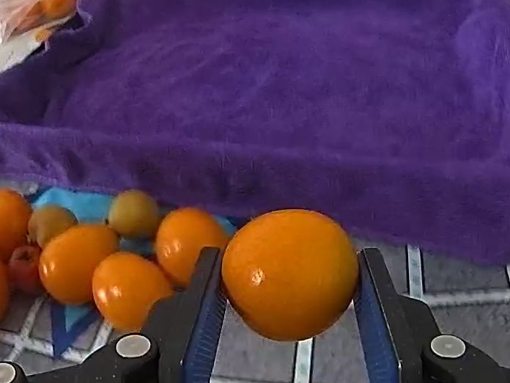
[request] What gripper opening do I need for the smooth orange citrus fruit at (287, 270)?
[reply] 3.2 centimetres
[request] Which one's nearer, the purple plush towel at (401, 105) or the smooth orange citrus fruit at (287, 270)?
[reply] the smooth orange citrus fruit
